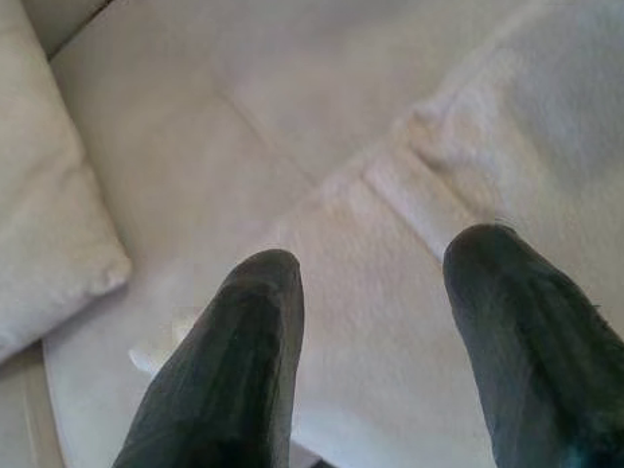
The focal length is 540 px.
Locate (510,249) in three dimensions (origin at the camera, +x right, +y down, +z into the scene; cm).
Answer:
(3.2, 0.3, 8.7)

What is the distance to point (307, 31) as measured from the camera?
0.47m

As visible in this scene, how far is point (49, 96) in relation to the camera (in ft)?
1.72

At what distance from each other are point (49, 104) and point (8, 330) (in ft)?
0.72

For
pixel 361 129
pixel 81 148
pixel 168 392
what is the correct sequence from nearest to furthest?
pixel 168 392
pixel 361 129
pixel 81 148

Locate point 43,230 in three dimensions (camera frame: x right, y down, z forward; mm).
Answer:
(-213, -3, 432)

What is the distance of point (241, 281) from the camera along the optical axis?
0.273ft

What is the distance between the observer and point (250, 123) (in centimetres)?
46.2

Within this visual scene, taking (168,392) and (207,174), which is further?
(207,174)

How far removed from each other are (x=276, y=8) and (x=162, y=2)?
20.5 centimetres

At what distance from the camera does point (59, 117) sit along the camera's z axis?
51.2cm

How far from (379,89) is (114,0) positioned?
0.49 metres

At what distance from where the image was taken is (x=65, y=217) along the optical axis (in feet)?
1.45

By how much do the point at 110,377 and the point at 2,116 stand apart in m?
0.26

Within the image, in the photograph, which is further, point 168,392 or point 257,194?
point 257,194

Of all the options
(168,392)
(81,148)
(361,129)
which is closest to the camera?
(168,392)

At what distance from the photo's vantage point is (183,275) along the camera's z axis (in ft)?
1.40

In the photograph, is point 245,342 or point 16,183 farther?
point 16,183

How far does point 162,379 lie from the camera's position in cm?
6.8

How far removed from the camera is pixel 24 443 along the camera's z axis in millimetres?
447

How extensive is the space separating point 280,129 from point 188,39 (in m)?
0.21

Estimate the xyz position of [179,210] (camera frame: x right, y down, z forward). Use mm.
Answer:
(-112, -20, 460)

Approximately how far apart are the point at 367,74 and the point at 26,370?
38.8 centimetres
